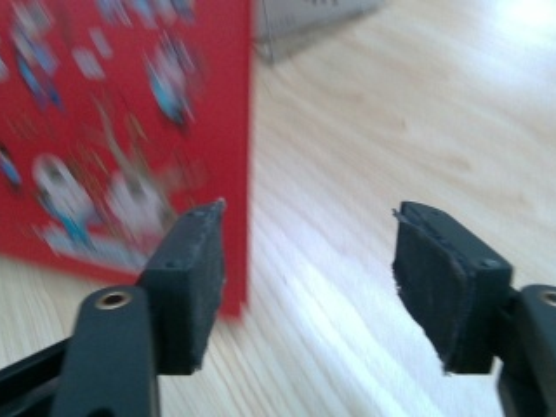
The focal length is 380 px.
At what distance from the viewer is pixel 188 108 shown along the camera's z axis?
0.150 meters

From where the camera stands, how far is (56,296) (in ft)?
0.667

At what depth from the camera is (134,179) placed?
6.71 inches

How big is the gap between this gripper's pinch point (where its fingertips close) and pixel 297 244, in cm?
9.3

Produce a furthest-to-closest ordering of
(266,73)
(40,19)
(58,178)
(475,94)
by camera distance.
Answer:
(266,73), (475,94), (58,178), (40,19)

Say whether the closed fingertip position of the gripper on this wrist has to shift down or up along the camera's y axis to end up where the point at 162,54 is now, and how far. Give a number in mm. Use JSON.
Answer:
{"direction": "up", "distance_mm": 66}

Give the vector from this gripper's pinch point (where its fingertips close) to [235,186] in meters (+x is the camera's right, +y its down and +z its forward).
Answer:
(-0.027, -0.015, 0.045)

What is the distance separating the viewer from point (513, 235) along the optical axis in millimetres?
191

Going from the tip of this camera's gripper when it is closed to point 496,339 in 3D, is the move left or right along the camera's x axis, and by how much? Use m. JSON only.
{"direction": "right", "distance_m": 0.031}

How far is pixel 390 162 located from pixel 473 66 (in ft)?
0.393

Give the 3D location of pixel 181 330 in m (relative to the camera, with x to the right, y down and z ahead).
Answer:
(-0.018, 0.023, 0.071)

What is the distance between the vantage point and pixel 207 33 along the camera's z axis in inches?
5.38

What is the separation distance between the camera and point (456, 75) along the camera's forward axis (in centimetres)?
27.7

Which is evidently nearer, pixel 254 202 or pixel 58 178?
pixel 58 178

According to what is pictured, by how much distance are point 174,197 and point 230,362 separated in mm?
78

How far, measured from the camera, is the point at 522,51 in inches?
11.22

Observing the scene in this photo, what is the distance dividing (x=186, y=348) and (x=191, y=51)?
111 mm

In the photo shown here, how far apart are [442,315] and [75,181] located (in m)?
0.170

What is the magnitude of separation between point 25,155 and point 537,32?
0.368 meters

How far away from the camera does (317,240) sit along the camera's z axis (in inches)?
8.04

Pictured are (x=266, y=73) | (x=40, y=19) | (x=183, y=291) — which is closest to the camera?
(x=183, y=291)

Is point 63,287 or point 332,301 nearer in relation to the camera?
point 332,301

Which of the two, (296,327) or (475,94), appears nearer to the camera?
(296,327)

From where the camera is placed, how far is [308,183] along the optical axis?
23.0 centimetres

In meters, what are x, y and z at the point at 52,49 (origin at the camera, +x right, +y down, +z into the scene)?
(-0.094, -0.067, 0.157)

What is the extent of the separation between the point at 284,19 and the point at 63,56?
222 millimetres

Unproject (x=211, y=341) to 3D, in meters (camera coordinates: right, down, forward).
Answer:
(-0.031, 0.063, 0.178)
